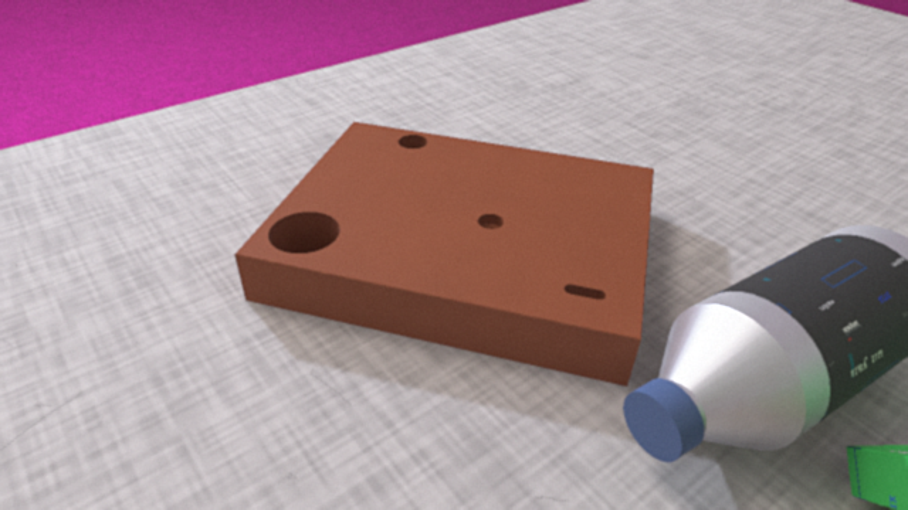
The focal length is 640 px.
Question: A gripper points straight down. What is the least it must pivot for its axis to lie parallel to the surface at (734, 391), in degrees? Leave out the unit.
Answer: 42

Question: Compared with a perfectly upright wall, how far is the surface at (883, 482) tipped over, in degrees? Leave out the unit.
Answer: 0

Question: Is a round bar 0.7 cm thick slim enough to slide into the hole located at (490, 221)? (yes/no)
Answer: yes

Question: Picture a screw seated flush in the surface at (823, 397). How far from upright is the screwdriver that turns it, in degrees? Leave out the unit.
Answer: 70

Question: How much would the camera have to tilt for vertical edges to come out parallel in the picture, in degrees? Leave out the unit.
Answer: 39

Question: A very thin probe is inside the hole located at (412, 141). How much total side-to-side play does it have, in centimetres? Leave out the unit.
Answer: 2.0

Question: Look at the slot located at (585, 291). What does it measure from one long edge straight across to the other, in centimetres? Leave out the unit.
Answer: 0.8

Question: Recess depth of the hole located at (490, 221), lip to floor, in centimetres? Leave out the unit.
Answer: 0.7

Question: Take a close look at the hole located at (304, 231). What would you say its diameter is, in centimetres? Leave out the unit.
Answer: 3.9

